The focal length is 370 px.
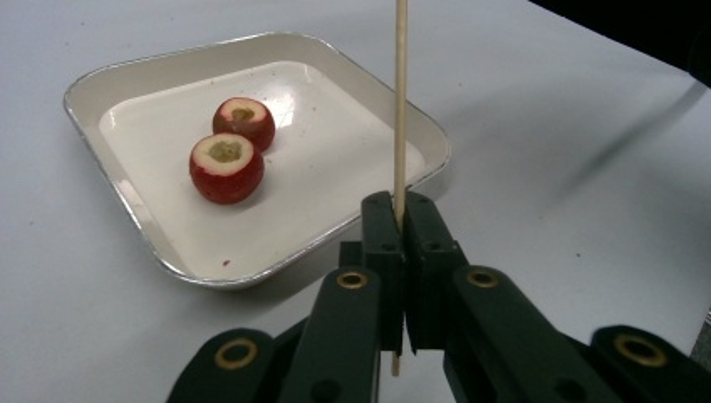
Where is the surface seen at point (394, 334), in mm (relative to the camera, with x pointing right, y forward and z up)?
(8, 77, -28)

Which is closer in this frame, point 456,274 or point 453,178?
point 456,274

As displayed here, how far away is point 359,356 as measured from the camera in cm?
5.2

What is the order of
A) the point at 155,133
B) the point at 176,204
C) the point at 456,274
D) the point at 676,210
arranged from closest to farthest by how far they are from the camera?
1. the point at 456,274
2. the point at 176,204
3. the point at 155,133
4. the point at 676,210

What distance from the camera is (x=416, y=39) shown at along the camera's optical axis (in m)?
0.314

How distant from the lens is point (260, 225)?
0.158 m

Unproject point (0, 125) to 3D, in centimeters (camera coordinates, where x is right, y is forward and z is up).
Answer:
(-17.2, 17.5, 3.7)

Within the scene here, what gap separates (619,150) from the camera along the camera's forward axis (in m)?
0.247

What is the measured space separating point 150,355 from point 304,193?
88 millimetres

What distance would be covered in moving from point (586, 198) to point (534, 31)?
24.5 cm

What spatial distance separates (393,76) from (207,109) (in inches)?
5.25

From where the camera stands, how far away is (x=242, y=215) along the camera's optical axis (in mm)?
160

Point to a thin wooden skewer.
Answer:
(399, 101)

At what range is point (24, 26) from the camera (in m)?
0.233

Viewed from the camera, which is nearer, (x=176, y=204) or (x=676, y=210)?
(x=176, y=204)

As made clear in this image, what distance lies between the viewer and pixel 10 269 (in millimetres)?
131

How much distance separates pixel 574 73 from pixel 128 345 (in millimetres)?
371

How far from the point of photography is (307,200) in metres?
0.171
